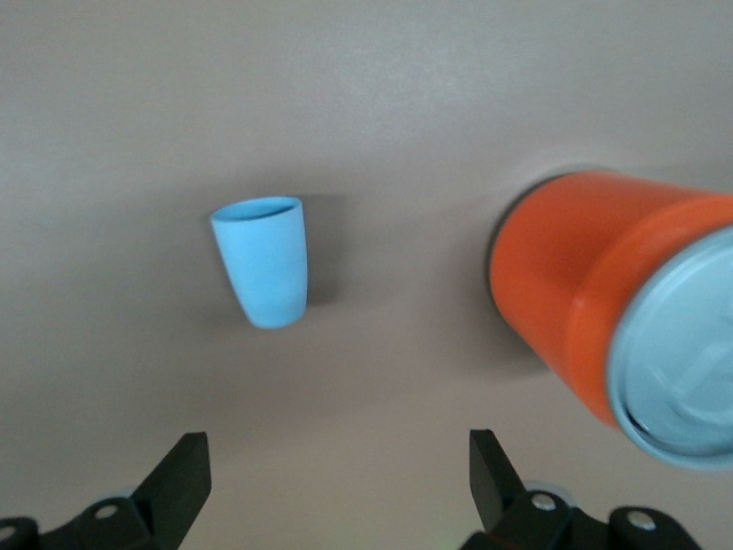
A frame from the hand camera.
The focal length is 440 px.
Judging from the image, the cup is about 11.7 centimetres long.
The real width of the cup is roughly 7.1 centimetres.
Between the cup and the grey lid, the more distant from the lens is the cup.
